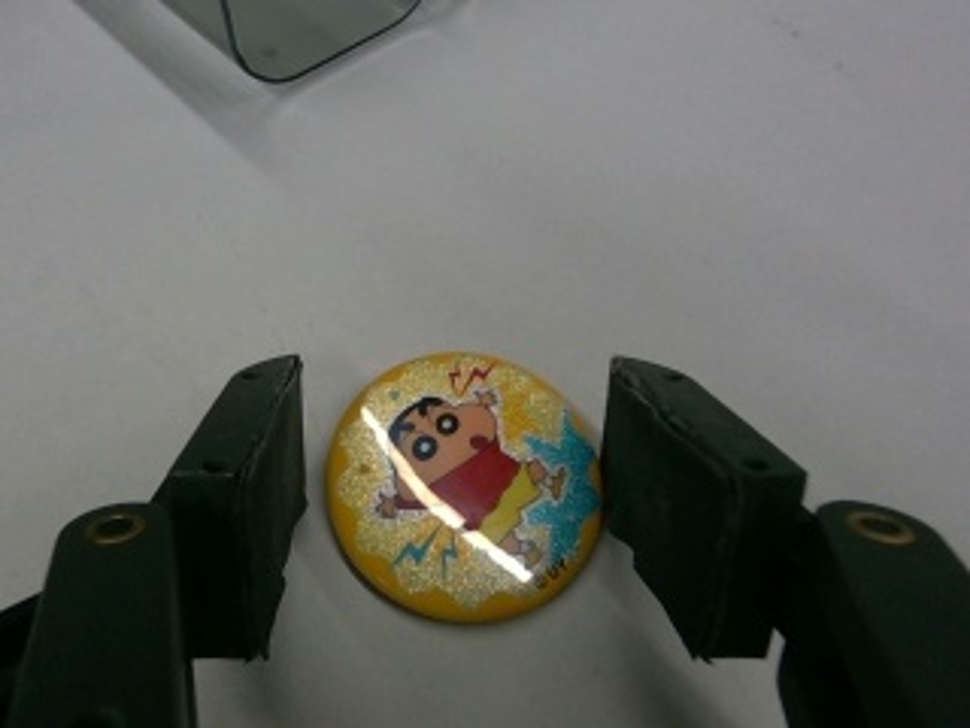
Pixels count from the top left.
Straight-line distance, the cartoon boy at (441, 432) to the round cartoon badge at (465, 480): 0.9 centimeters.
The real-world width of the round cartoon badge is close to 4.1 centimeters.
